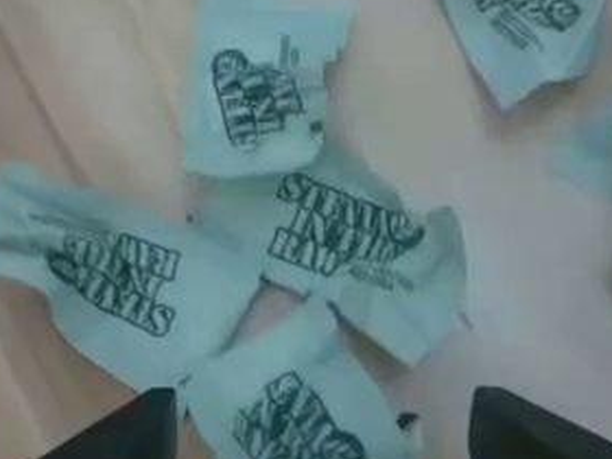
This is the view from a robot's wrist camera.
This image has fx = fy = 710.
[request] How far off is the spot at [285, 368] from whoever took this picture (m)?
[reply] 0.144
[request] Compare the spot at [125, 12] with the spot at [475, 436]: which one is closer to the camera?
[reply] spot at [475, 436]
[request] Judging by depth only, is the spot at [99, 457] nearer to the viewer than the spot at [239, 136]? (yes/no)
[reply] Yes.
[request] Quick one: depth of the spot at [25, 298] (m)?
[reply] 0.153
[request] Is the camera more than 0.1 metres away from the spot at [578, 342]? (yes/no)
[reply] Yes.
[request] Now find how far the spot at [99, 457] is from the spot at [239, 136]. (in m)
[reply] 0.093
